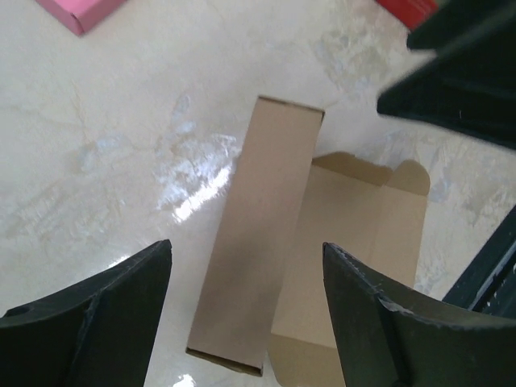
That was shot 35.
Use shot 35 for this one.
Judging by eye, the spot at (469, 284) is 34 cm from the camera.
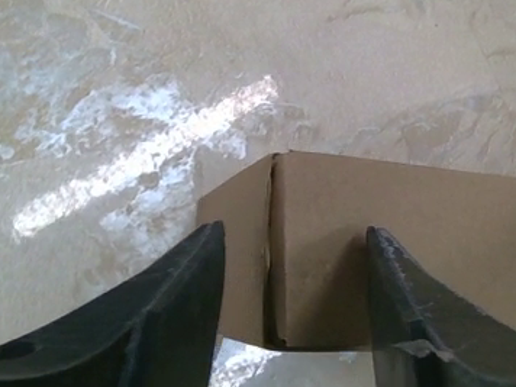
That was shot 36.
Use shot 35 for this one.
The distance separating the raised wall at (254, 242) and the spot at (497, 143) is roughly 14 cm.
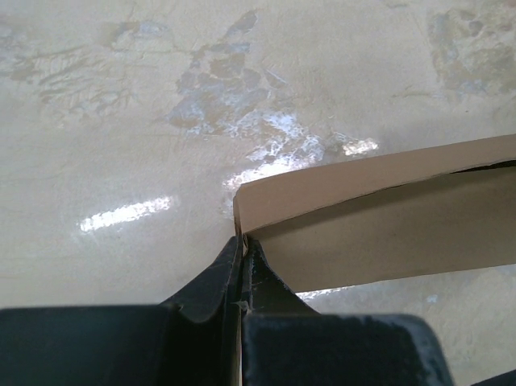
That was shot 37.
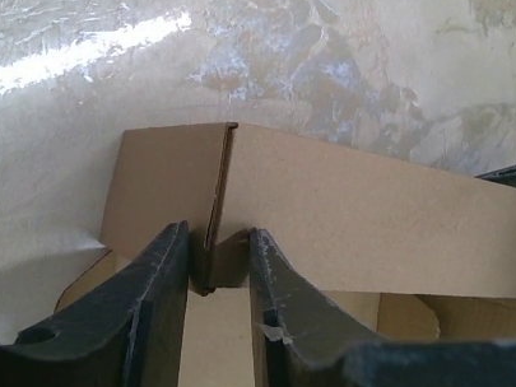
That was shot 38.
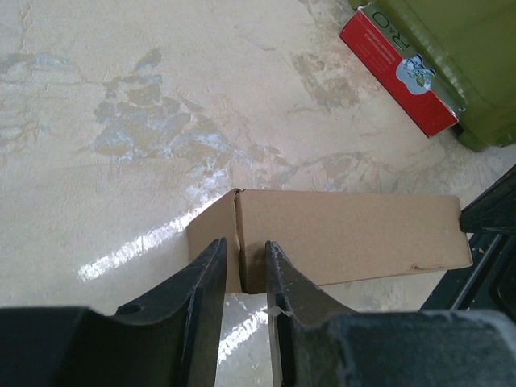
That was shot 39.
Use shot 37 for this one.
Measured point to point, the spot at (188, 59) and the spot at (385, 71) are 16 cm apart.
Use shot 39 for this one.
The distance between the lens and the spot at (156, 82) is 27 cm.
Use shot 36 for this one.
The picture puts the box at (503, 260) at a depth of 17 cm.
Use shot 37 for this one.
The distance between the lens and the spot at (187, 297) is 8 cm.
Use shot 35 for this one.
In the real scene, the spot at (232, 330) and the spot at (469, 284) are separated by 29 cm, point to point.
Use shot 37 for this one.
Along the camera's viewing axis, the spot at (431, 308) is 24 cm out.
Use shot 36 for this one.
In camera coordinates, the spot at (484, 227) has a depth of 17 cm.
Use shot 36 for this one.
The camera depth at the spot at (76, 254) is 22 cm.
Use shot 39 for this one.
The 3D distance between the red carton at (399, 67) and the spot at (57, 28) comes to 37 cm.
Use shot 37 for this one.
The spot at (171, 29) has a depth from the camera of 25 cm.
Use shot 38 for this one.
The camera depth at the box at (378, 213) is 18 cm.
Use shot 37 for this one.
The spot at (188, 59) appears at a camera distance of 25 cm.
